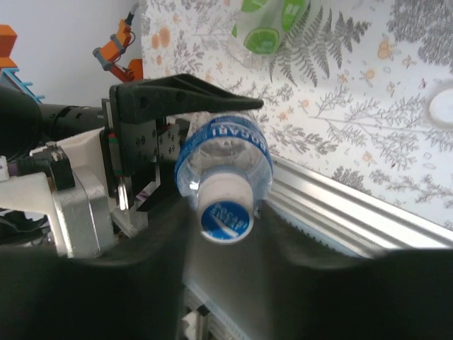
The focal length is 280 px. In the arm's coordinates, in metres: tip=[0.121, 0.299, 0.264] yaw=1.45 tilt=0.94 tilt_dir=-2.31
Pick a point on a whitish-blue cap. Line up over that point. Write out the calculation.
Whitish-blue cap: pixel (225, 212)
Where the gripper would land: (256, 191)
Offset right in the image ≈ 0.012 m (measured parallel to the ground, though from here the point appears left of the landing spot)
Offset up in the image ≈ 0.003 m
Image right, in the arm's axes = (cos(yaw), sin(yaw)) = (cos(1.45), sin(1.45)) = (0.121, 0.993)
Image up, in the arm's axes = (-sin(yaw), cos(yaw)) = (-0.993, 0.121)
Move = offset right · image right + offset up · image up = 0.012 · (0.121, 0.993) + 0.003 · (-0.993, 0.121) = (-0.002, 0.012) m
Goal = tip + move = (0.121, 0.299) + (-0.002, 0.012) = (0.119, 0.311) m
Length of the move = √((-0.002)² + 0.012²) = 0.012 m
Already lined up (within 0.02 m)? 0.012 < 0.02, so yes
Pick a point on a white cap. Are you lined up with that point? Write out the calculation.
White cap: pixel (442, 110)
Where the gripper would land: (256, 191)
Offset right in the image ≈ 0.036 m
Offset up in the image ≈ 0.028 m
Image right, in the arm's axes = (cos(yaw), sin(yaw)) = (cos(1.45), sin(1.45)) = (0.121, 0.993)
Image up, in the arm's axes = (-sin(yaw), cos(yaw)) = (-0.993, 0.121)
Move = offset right · image right + offset up · image up = 0.036 · (0.121, 0.993) + 0.028 · (-0.993, 0.121) = (-0.023, 0.039) m
Goal = tip + move = (0.121, 0.299) + (-0.023, 0.039) = (0.098, 0.338) m
Length of the move = √((-0.023)² + 0.039²) = 0.045 m
Lined up (within 0.02 m)? 0.045 ≥ 0.02, so no
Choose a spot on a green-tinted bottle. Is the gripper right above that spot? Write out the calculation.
Green-tinted bottle: pixel (269, 28)
Where the gripper would land: (256, 191)
Offset right in the image ≈ -0.146 m (measured parallel to the ground, though from here the point appears right of the landing spot)
Offset up in the image ≈ 0.106 m
Image right, in the arm's axes = (cos(yaw), sin(yaw)) = (cos(1.45), sin(1.45)) = (0.121, 0.993)
Image up, in the arm's axes = (-sin(yaw), cos(yaw)) = (-0.993, 0.121)
Move = offset right · image right + offset up · image up = -0.146 · (0.121, 0.993) + 0.106 · (-0.993, 0.121) = (-0.123, -0.132) m
Goal = tip + move = (0.121, 0.299) + (-0.123, -0.132) = (-0.002, 0.167) m
Length of the move = √((-0.123)² + (-0.132)²) = 0.180 m
Lined up (within 0.02 m)? 0.180 ≥ 0.02, so no
